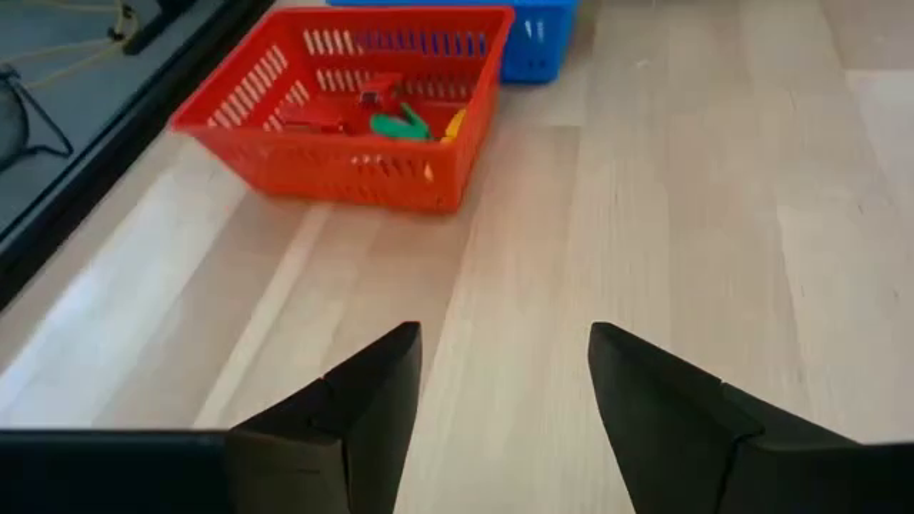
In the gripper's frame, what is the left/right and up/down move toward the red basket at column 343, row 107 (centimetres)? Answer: To line the gripper up with the red basket at column 343, row 107 in its own frame, it should move 8.8 centimetres left and 4.7 centimetres up.
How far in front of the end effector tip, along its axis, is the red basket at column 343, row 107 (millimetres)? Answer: Approximately 222 millimetres.
